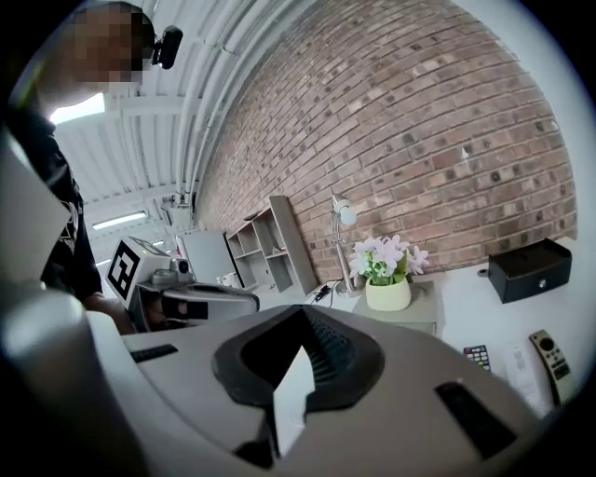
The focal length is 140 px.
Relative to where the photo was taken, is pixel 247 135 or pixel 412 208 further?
pixel 247 135

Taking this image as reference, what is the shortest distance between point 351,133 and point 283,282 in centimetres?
98.0

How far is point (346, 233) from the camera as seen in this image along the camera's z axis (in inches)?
26.24

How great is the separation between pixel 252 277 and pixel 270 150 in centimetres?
122.9

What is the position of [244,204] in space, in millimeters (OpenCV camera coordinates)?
(-541, -307, 1253)

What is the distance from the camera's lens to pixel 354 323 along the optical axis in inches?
2.76

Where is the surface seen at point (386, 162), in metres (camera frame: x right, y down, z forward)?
(0.331, -0.291, 0.463)

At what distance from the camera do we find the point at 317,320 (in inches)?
3.19

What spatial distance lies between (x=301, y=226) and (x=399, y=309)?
0.658 metres

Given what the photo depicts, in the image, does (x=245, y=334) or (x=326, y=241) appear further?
(x=326, y=241)

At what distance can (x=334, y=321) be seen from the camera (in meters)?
0.074

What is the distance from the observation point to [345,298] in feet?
1.856

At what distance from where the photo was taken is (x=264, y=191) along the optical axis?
1007mm

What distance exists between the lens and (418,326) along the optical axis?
0.240 metres

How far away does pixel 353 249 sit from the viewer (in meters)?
0.664

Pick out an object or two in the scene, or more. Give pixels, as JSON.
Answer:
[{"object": "black remote", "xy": [478, 355]}]

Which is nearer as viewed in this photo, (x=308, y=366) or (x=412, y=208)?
(x=308, y=366)

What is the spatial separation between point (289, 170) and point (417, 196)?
2.208 ft
